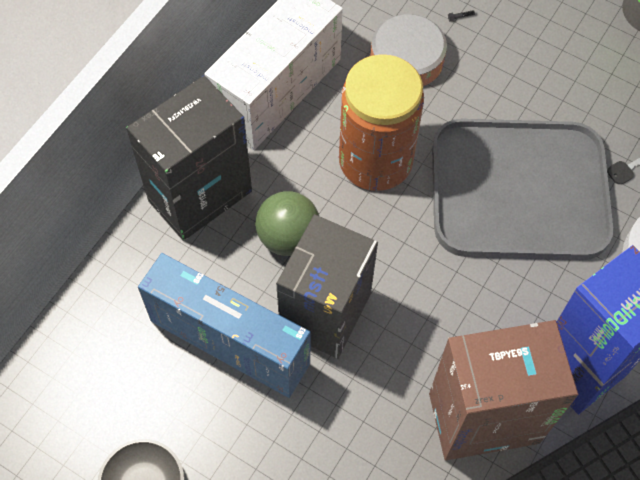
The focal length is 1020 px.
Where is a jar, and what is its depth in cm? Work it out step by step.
Pixel: (380, 121)
Opposite edges: (341, 120), (419, 124)
Span in the image = sqrt((419 - 341)^2 + (124 - 120)^2) = 78 px
Real span ≈ 7.8 cm
Depth = focal length * real span / span in the image = 1020 * 7.8 / 78 = 102.0 cm
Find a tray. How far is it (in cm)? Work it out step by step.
Pixel: (521, 189)
Opposite edges: (433, 189), (608, 189)
Span in the image = 608 - 433 = 175 px
Real span ≈ 18.9 cm
Depth = focal length * real span / span in the image = 1020 * 18.9 / 175 = 110.2 cm
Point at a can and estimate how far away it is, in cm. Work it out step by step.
Pixel: (412, 43)
Opposite edges: (379, 25), (443, 62)
Span in the image = sqrt((443 - 379)^2 + (62 - 25)^2) = 74 px
Real span ≈ 8.5 cm
Depth = focal length * real span / span in the image = 1020 * 8.5 / 74 = 117.2 cm
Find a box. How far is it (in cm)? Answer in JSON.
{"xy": [192, 157], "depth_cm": 96.3}
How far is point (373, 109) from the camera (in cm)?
98.4
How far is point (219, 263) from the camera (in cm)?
107.1
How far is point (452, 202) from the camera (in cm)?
110.2
